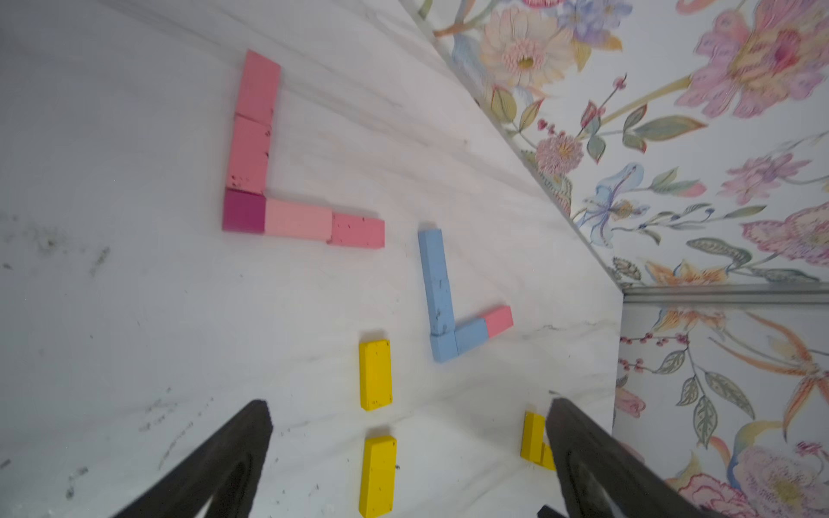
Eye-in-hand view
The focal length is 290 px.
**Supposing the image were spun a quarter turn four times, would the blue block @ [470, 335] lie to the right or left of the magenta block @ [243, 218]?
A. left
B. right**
B. right

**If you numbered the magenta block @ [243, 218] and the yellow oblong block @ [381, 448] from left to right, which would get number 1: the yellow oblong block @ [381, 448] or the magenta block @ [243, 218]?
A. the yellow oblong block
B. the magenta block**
B. the magenta block

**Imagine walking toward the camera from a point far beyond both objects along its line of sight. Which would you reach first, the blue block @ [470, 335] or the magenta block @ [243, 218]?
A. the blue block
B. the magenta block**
A. the blue block

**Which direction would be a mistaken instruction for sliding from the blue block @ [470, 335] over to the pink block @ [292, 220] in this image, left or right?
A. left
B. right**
B. right

